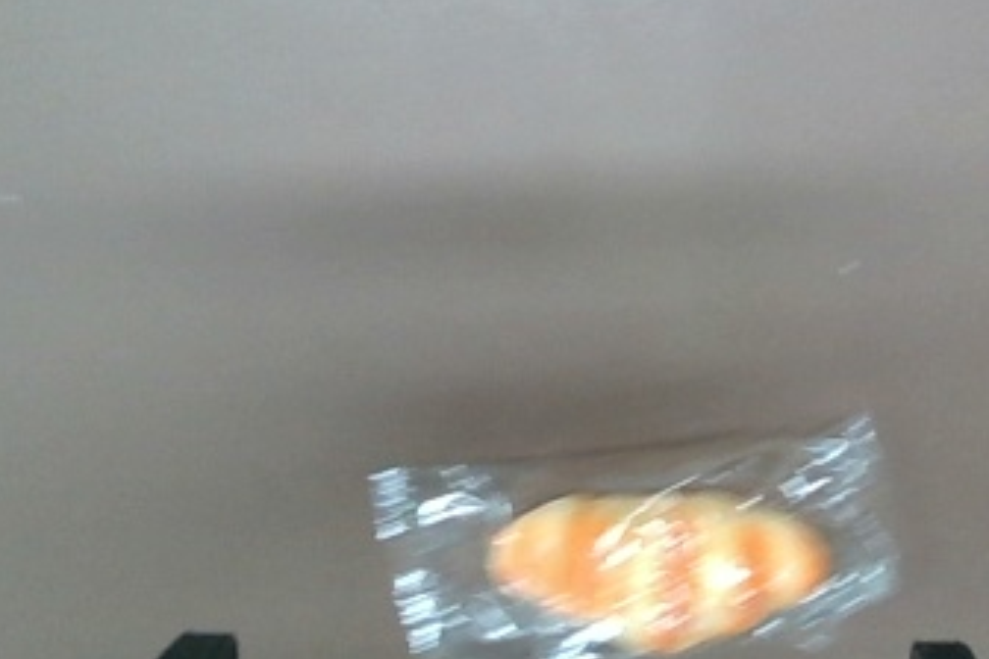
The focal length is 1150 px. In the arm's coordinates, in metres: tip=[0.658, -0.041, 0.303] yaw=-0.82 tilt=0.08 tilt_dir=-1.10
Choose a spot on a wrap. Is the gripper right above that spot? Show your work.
Wrap: pixel (649, 566)
Where the gripper would land: (556, 223)
Gap right in the picture ≈ 0.032 m
Gap up in the picture ≈ -0.137 m
Picture right, in the arm's axes = (cos(yaw), sin(yaw)) = (cos(-0.82), sin(-0.82)) = (0.682, -0.731)
Picture up, in the arm's axes = (-sin(yaw), cos(yaw)) = (0.731, 0.682)
Move = gap right · picture right + gap up · picture up = 0.032 · (0.682, -0.731) + (-0.137) · (0.731, 0.682) = (-0.078, -0.117) m
Target = tip + move = (0.658, -0.041) + (-0.078, -0.117) = (0.580, -0.158) m
Length of the move = √((-0.078)² + (-0.117)²) = 0.141 m
Lined up (within 0.02 m)? 0.141 ≥ 0.02, so no
